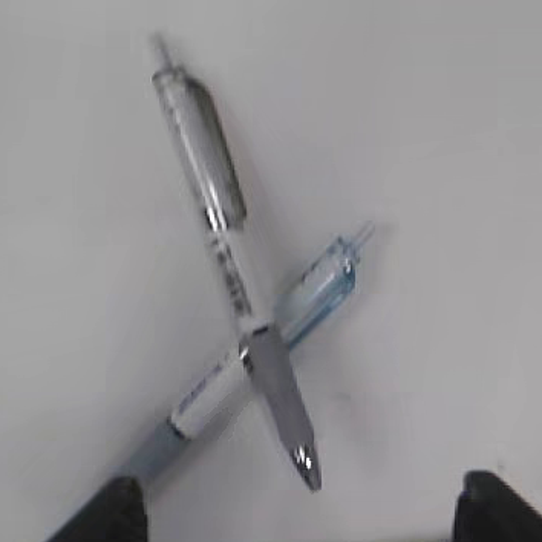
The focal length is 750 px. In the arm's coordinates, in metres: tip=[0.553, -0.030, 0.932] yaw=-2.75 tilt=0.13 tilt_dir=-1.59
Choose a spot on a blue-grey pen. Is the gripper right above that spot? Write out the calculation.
Blue-grey pen: pixel (187, 103)
Going straight down, the gripper lands at: (269, 300)
Error right in the image ≈ -0.024 m
Error up in the image ≈ 0.060 m
Image right, in the arm's axes = (cos(yaw), sin(yaw)) = (cos(-2.75), sin(-2.75)) = (-0.924, -0.382)
Image up, in the arm's axes = (-sin(yaw), cos(yaw)) = (0.382, -0.924)
Move = error right · image right + error up · image up = -0.024 · (-0.924, -0.382) + 0.060 · (0.382, -0.924) = (0.045, -0.046) m
Target = tip + move = (0.553, -0.030) + (0.045, -0.046) = (0.598, -0.076) m
Distance to move = √(0.045² + (-0.046)²) = 0.064 m
Lined up (within 0.02 m)? 0.064 ≥ 0.02, so no
